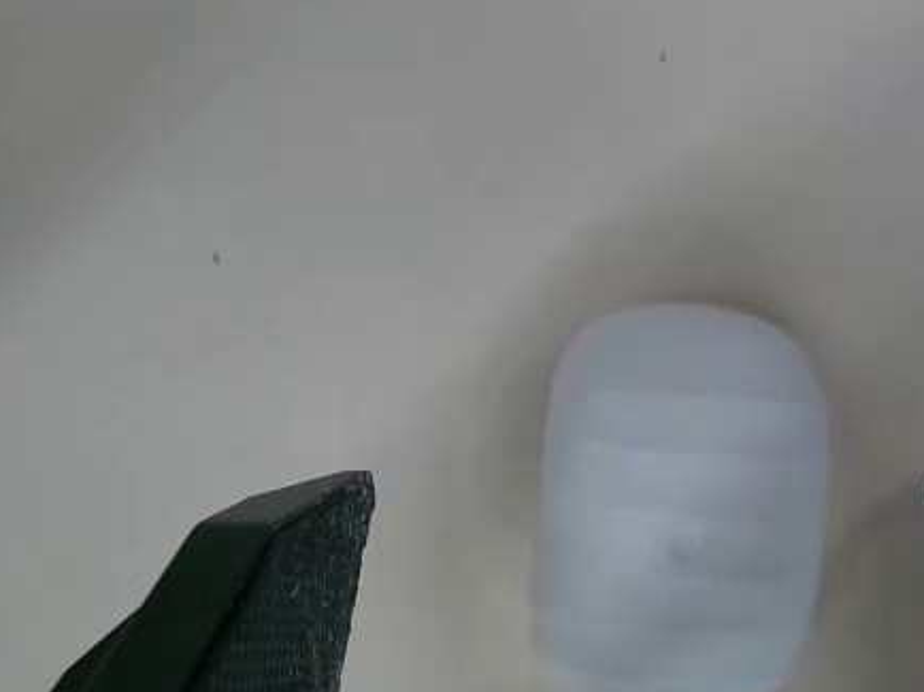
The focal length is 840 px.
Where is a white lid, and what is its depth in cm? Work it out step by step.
Position in the image: (682, 544)
Edge pixels: (539, 508), (825, 531)
Apparent size = √((825 - 539)² + (531 - 508)²) = 287 px
True size ≈ 4.0 cm
Depth = focal length × true size / apparent size = 840 × 4.0 / 287 = 11.7 cm
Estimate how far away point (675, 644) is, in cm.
11.8
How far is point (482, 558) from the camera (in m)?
0.12
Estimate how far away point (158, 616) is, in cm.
6.3
